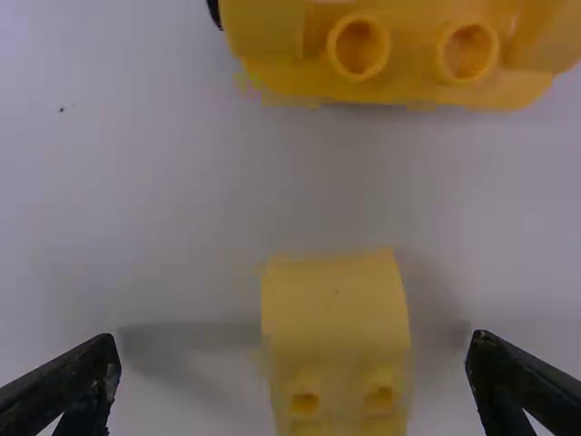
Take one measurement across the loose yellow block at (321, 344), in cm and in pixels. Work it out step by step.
Real size ≈ 3.1 cm
Opposite edges: (263, 347), (410, 341)
Size in pixels = √((410 − 263)² + (347 − 341)²) = 147 px
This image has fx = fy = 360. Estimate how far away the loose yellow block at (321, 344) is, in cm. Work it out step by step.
Distance from the camera = focal length × real size / size in pixels = 360 × 3.1 / 147 = 7.6 cm
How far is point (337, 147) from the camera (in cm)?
7.9
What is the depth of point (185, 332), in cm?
9.7
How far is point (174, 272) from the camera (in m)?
0.091
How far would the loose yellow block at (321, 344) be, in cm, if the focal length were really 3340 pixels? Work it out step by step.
Distance from the camera = focal length × real size / size in pixels = 3340 × 3.1 / 147 = 70.4 cm
